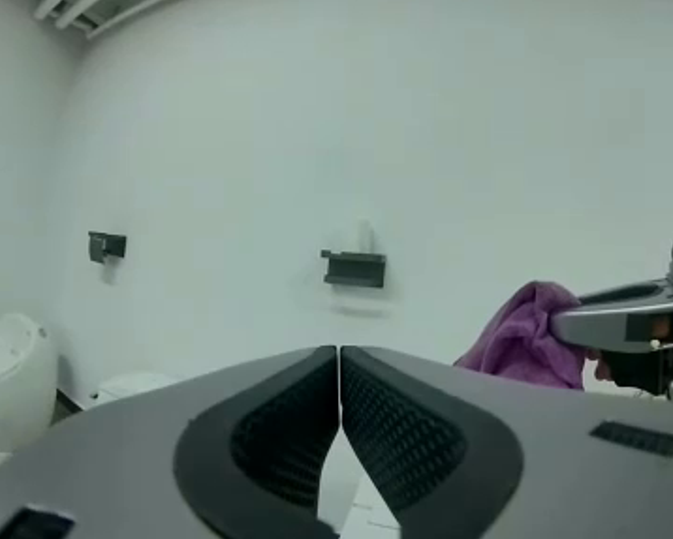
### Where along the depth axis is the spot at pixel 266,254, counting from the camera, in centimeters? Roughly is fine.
91 cm

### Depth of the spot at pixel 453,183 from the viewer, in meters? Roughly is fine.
0.74 m

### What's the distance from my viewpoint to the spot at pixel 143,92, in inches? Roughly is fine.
43 in

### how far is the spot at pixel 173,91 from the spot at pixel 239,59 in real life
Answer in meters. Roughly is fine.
0.37 m

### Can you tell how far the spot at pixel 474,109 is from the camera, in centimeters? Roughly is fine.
70 cm

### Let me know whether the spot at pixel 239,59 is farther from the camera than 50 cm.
yes

